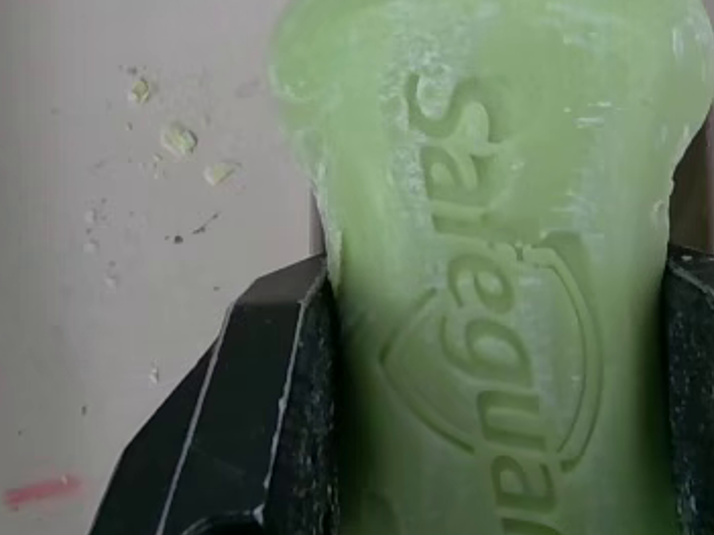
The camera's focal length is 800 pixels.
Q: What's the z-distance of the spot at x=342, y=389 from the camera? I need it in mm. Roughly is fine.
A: Around 89 mm.
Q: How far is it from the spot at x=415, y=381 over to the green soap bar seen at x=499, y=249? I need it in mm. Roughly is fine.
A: Approximately 16 mm.
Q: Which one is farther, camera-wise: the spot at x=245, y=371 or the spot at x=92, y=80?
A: That's the spot at x=92, y=80.
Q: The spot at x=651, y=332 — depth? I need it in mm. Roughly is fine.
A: About 83 mm.
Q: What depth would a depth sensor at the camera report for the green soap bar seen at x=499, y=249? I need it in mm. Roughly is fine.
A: I'd estimate 80 mm.
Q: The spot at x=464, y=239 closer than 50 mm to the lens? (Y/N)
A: N
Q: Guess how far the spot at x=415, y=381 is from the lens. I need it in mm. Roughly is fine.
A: 82 mm from the camera.
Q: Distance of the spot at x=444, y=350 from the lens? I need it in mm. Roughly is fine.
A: It's roughly 81 mm from the lens.
